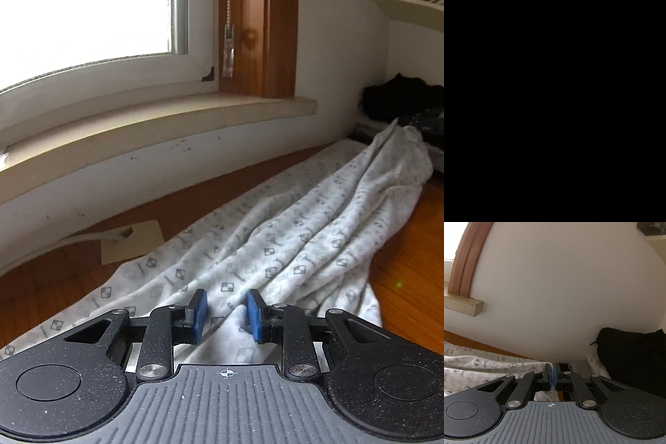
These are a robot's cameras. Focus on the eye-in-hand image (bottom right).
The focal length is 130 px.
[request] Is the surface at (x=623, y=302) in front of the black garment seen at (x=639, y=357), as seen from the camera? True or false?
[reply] False.
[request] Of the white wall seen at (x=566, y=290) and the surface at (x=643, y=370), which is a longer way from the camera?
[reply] The white wall seen at (x=566, y=290).
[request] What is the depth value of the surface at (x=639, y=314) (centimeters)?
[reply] Approximately 29.2 cm.
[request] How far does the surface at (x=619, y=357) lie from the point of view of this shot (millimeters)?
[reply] Approximately 232 mm.
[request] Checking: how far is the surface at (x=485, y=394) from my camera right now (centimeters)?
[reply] Approximately 5.5 cm.
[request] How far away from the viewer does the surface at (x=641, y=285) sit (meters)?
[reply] Approximately 0.265 m.
